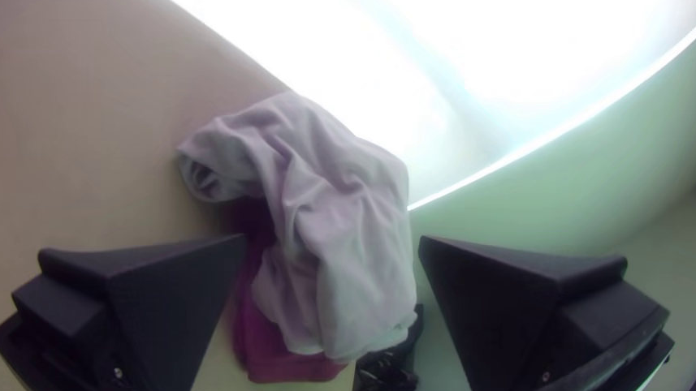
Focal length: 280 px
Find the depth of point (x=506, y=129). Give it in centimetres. 56.5cm.
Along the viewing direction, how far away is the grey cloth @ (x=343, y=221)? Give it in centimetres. 18.7cm.
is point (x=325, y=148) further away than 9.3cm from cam Yep.
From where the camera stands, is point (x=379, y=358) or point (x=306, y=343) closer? Point (x=306, y=343).
